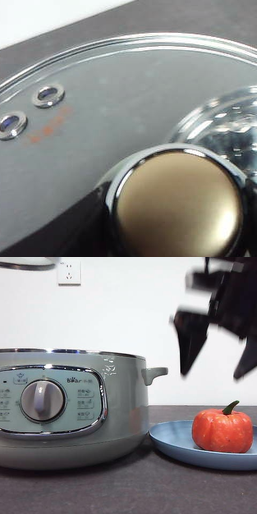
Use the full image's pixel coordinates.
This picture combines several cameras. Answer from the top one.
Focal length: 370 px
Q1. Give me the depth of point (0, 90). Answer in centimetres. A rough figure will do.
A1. ~19 centimetres.

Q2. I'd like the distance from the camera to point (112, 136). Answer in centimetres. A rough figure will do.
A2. ~18 centimetres.

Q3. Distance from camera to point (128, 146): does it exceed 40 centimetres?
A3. Nope.

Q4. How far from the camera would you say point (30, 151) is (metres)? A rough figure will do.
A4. ~0.18 metres.

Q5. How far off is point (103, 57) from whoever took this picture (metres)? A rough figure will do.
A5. ~0.20 metres.

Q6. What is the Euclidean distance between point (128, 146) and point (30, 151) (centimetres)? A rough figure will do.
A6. ~5 centimetres.

